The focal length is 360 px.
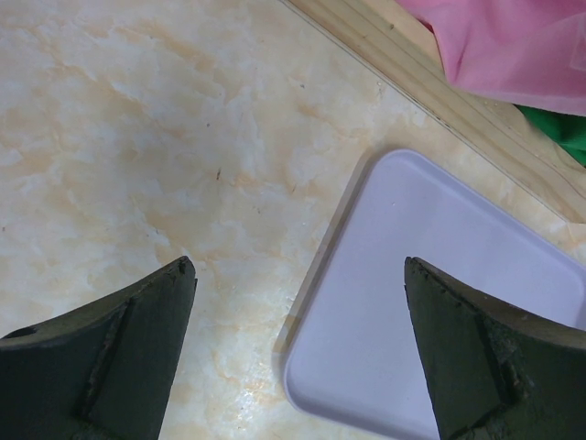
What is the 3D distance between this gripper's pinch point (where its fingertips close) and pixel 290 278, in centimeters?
12.3

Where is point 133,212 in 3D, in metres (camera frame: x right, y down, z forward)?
(-0.106, -0.005, 0.230)

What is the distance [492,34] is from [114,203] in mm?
278

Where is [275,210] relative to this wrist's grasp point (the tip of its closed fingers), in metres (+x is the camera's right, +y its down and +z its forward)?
(-0.018, -0.027, 0.114)

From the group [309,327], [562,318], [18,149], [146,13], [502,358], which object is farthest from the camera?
[562,318]

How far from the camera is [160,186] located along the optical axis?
235mm

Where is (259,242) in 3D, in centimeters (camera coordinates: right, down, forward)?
(-2.8, 1.6, 26.0)

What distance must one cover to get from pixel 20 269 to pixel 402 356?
11.22 inches

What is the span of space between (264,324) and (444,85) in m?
0.220

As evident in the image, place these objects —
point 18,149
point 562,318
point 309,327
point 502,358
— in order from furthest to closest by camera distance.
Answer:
point 562,318, point 309,327, point 18,149, point 502,358

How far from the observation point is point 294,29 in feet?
0.859

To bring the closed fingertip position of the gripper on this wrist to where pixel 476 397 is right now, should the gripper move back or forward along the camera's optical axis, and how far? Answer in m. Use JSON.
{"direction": "back", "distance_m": 0.062}

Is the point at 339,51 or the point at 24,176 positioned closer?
the point at 24,176

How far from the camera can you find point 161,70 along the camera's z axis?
0.762 feet

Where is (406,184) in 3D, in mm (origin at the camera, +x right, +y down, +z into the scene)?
(92, -30, 300)

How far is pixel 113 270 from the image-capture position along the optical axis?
22.7 cm

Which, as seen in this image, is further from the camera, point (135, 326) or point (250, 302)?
point (250, 302)

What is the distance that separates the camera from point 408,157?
29.6cm

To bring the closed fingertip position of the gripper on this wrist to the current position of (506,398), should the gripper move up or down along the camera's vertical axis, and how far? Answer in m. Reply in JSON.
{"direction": "down", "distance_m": 0.019}

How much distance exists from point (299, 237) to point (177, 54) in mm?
152

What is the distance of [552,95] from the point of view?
204mm

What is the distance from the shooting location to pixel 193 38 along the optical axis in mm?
238

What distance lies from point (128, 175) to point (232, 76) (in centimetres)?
9.7

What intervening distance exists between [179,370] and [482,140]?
11.90 inches

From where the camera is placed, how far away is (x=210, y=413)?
0.829 ft

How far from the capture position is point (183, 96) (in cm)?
23.8

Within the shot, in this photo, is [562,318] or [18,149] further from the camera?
[562,318]
